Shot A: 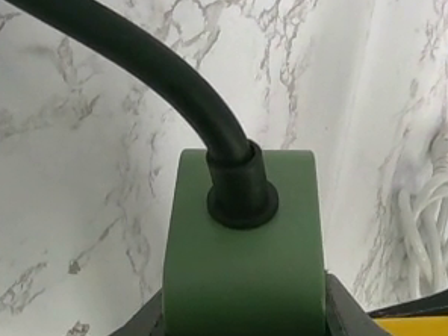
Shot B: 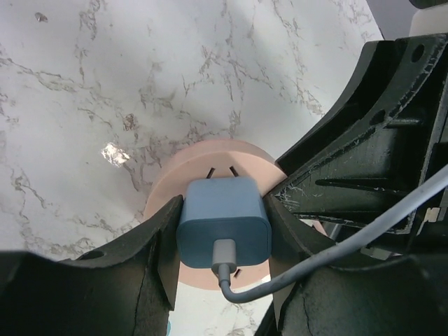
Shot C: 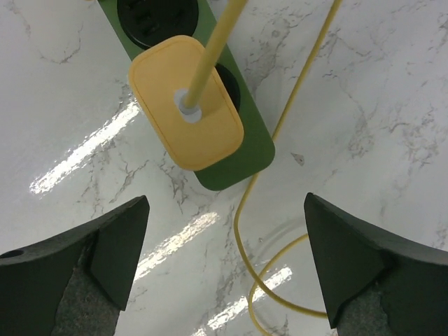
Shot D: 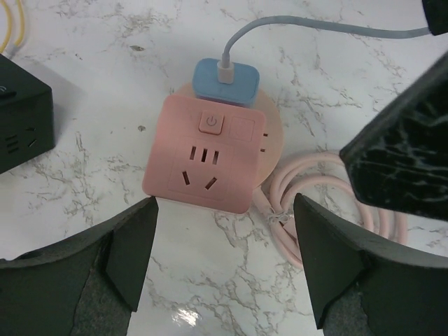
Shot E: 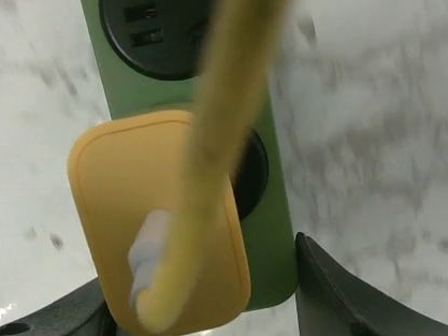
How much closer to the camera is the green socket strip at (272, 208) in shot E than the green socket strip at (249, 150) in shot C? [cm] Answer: 2.8 cm
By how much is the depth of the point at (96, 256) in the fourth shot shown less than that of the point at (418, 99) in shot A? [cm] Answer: 32.9 cm
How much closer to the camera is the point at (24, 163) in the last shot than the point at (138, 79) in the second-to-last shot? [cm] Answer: 9.0 cm
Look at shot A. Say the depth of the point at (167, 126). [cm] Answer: 22.9 cm
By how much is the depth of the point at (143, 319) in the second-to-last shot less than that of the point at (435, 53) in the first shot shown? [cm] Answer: 20.6 cm
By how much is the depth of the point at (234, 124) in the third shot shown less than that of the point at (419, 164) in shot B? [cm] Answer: 4.4 cm
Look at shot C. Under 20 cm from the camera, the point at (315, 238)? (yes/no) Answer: yes
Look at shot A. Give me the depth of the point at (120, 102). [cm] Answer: 21.0 cm
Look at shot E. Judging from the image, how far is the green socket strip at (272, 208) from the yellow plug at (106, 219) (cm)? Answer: 5.1 cm
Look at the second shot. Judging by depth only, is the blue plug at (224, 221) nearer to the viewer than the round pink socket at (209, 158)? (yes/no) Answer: yes
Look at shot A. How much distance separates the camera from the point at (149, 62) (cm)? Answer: 9.3 cm
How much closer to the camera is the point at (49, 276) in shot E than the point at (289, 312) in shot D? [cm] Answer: 4.4 cm
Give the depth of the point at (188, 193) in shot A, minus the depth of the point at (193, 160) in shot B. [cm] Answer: -3.6 cm
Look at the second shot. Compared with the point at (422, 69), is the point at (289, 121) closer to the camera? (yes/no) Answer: no
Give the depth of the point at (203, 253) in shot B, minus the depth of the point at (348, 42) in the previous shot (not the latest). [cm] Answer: -14.2 cm
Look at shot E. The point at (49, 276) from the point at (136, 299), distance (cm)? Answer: 11.0 cm
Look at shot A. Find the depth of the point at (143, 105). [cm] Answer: 21.8 cm
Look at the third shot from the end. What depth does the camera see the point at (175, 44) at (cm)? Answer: 8.7 cm
